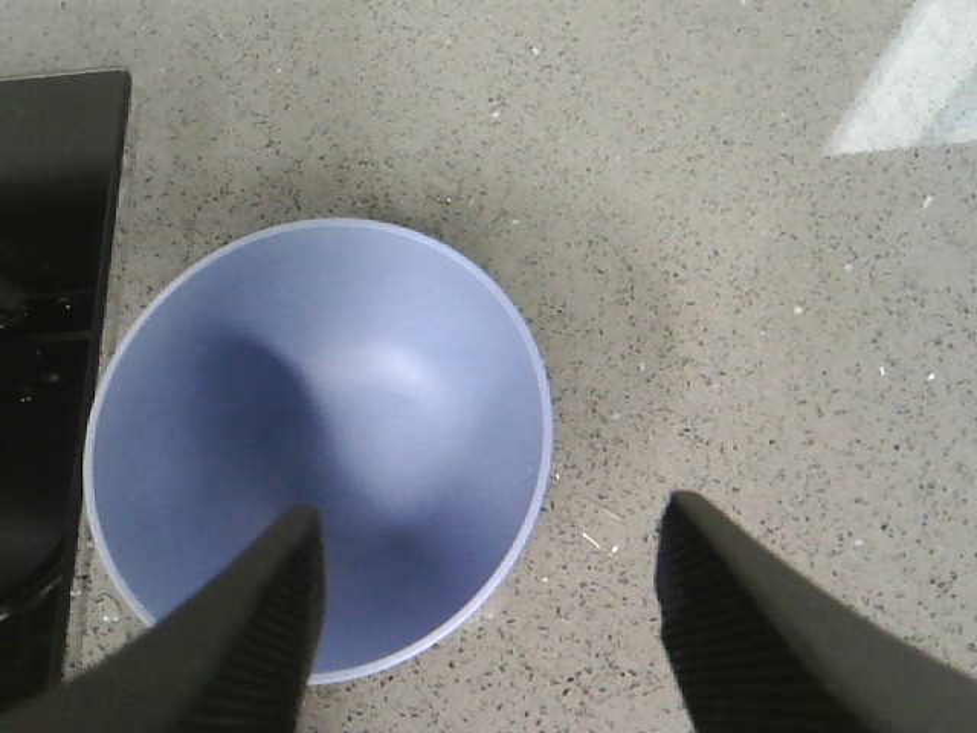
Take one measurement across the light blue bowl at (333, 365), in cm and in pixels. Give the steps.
Physical size ≈ 14.8 cm
Edges: (110, 365), (534, 518)
Size in the image = √((534 - 110)² + (518 - 365)²) = 451 px
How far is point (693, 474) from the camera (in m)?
0.296
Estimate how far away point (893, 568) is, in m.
0.281
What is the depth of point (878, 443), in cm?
29.7
